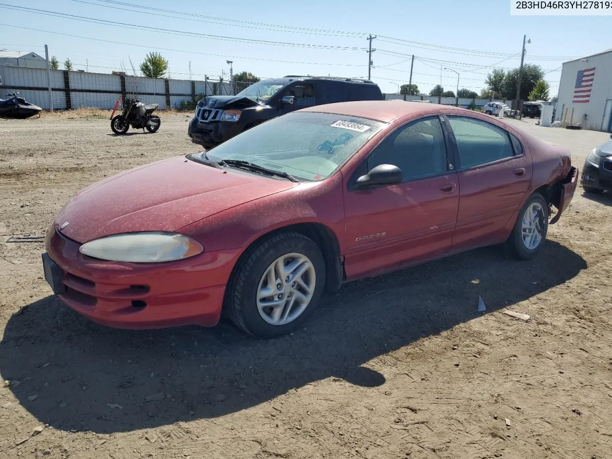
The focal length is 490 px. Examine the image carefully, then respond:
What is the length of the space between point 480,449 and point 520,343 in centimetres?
125

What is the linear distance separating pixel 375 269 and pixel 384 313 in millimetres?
330

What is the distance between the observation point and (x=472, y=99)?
211 feet

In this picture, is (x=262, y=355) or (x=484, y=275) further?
(x=484, y=275)

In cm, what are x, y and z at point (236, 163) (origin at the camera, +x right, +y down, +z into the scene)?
(-54, -51, 377)

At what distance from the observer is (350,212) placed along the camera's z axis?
3.40m

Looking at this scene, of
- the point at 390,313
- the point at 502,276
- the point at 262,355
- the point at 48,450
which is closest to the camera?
the point at 48,450

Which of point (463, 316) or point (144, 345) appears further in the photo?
point (463, 316)

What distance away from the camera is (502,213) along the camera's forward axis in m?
4.50

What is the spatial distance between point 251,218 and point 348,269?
2.94 feet

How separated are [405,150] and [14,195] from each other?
5462 millimetres

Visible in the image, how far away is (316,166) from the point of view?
11.9 ft

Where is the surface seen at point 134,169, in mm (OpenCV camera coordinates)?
(-1411, -492, 4055)

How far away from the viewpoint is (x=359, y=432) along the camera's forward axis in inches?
95.3

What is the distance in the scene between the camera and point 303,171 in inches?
141

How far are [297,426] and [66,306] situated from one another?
2.04m

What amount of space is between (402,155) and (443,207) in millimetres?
552

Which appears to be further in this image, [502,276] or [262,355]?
[502,276]

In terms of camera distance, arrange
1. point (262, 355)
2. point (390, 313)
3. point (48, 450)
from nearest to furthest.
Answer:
point (48, 450), point (262, 355), point (390, 313)

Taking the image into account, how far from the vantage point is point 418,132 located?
3999 mm

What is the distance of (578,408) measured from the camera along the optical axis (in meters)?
2.70

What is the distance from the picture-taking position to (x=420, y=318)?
144 inches

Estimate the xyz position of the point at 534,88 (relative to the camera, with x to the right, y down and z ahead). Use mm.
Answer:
(32602, -20075, 69725)
